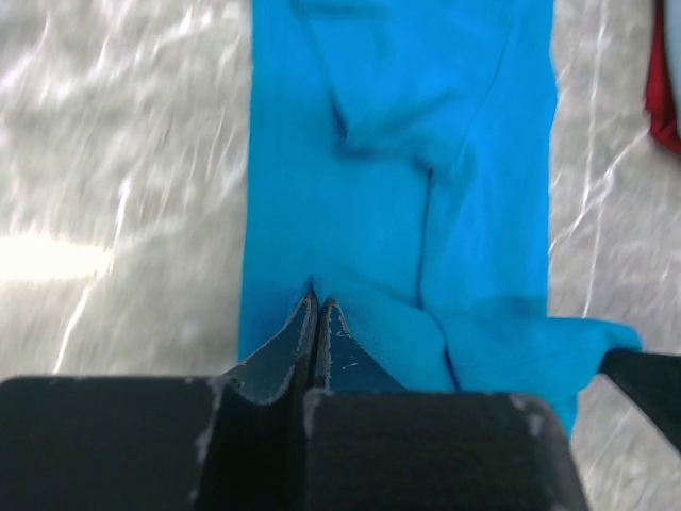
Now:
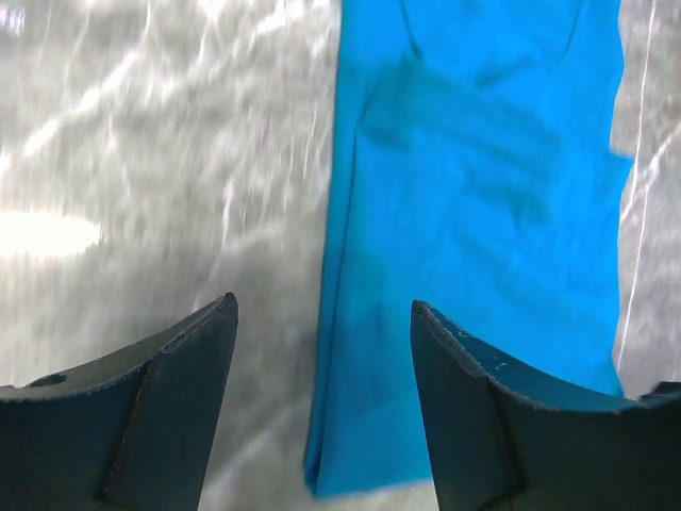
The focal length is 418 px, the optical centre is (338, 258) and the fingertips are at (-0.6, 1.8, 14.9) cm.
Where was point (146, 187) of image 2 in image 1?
[35, 182]
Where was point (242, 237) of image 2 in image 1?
[137, 233]
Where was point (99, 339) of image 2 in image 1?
out of view
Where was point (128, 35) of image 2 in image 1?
[24, 40]
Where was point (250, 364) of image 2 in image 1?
[141, 357]
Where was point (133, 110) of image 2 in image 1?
[26, 109]
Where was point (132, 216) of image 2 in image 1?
[19, 209]
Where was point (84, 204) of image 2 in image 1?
out of view
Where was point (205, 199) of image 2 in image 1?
[99, 195]
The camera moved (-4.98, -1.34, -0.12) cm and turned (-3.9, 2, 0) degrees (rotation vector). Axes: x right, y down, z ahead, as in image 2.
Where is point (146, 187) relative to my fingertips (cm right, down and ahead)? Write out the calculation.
In image 1: (35, 182)
Lens distortion: small
Without the rotation = (35, 182) rotated by (3.9, -2, 0) degrees = (7, 150)
Disparity in x = 7 - 146 = -139 px
Pixels from centre = 7 - 338 = -331 px
Depth = (focal length · move right - pixels from centre · move ahead) / disparity = (418 · (-4.98) - (-331) · (-0.12)) / (-139) = (-2081.64 - 39.72) / (-139) = -2121.36 / (-139) = 15.3 cm
Right of the camera = (x - centre x) · depth / focal length = (146 - 338) · 15.3 / 418 = -7.0 cm
Down from the camera = (y - centre y) · depth / focal length = (187 - 258) · 15.3 / 418 = -2.6 cm
Offset = (right, down, depth) - fingertips = (-7.0, -2.6, 15.3) - (-0.6, 1.8, 14.9) = (-6.4, -4.4, 0.4) cm
Would the fingertips close on that exact spot? no
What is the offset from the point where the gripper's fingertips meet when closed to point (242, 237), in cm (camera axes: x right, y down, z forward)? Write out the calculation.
In image 1: (137, 233)
Lens distortion: small
Without the rotation = (137, 233) rotated by (3.9, -2, 0) degrees = (117, 204)
Disparity in x = 117 - 242 = -125 px
Pixels from centre = 117 - 338 = -221 px
Depth = (focal length · move right - pixels from centre · move ahead) / disparity = (418 · (-4.98) - (-221) · (-0.12)) / (-125) = (-2081.64 - 26.52) / (-125) = -2108.16 / (-125) = 16.9 cm
Right of the camera = (x - centre x) · depth / focal length = (242 - 338) · 16.9 / 418 = -3.9 cm
Down from the camera = (y - centre y) · depth / focal length = (237 - 258) · 16.9 / 418 = -0.8 cm
Offset = (right, down, depth) - fingertips = (-3.9, -0.8, 16.9) - (-0.6, 1.8, 14.9) = (-3.3, -2.6, 2.0) cm
Would the fingertips close on that exact spot? no
